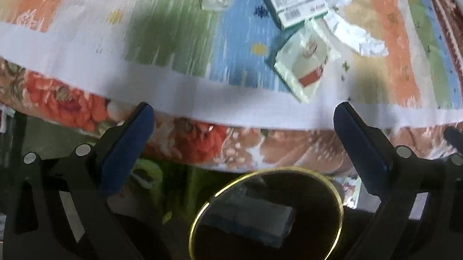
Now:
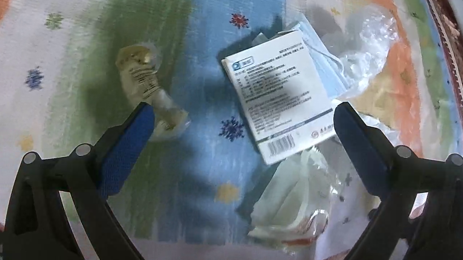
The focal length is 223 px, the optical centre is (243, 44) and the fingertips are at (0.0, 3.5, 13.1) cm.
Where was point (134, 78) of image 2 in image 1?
out of view
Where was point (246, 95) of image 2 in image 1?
out of view
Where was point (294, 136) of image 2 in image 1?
[300, 9]
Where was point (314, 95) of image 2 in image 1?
out of view
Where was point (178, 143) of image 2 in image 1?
[228, 14]
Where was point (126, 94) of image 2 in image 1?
out of view
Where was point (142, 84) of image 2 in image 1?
out of view
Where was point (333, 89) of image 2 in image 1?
out of view
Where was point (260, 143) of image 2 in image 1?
[279, 14]
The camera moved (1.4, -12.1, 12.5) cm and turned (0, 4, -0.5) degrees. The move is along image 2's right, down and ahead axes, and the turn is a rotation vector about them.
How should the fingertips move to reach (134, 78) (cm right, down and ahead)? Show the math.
Same point in image 1: out of view, so can't triangulate
Depth ~ 14.8 cm
Right of the camera ~ -8.0 cm
Down from the camera ~ 2.5 cm
Offset = (right, down, depth) - fingertips = (-8.0, 2.5, 14.8) - (0.0, 3.5, 13.1) = (-8.0, -1.0, 1.7) cm
Would closing now pinch that exact spot? no
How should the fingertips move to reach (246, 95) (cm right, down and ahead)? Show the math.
Same point in image 1: out of view, so can't triangulate
Depth ~ 17.9 cm
Right of the camera = (x - centre x) * depth / focal length = (246 - 243) * 17.9 / 223 = 0.2 cm
Down from the camera = (y - centre y) * depth / focal length = (95 - 44) * 17.9 / 223 = 4.1 cm
Offset = (right, down, depth) - fingertips = (0.2, 4.1, 17.9) - (0.0, 3.5, 13.1) = (0.2, 0.6, 4.8) cm
Would closing now pinch that exact spot? no
